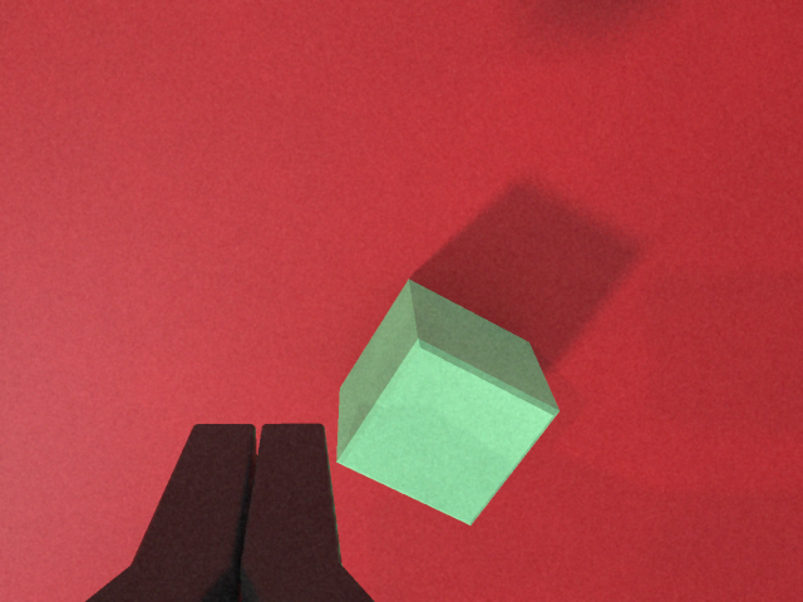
**Question:** does the gripper's pointing line pass within 20 millimetres of the cube @ (442, 404)
(yes/no)
**Answer:** No.

**Question:** what in-plane offset gets the end effector aligned with the spot at pixel (40, 1) in the wrist cam view
Give it in millimeters. Count right and down as positive.
**Answer:** (-49, -63)

**Question:** For the fingers to point straight at the spot at pixel (714, 561), how much horizontal and vertical travel is needed in millimeters? Use signs: + is right and down.
**Answer:** (115, 79)

**Question:** How far does the spot at pixel (659, 450) sit to either side of the jaws in millimeters? Count right as positive.
**Answer:** 94

**Question:** How far is it, along the gripper's heading, from the fingertips to the cube @ (442, 404) in millimeters?
**Answer:** 42

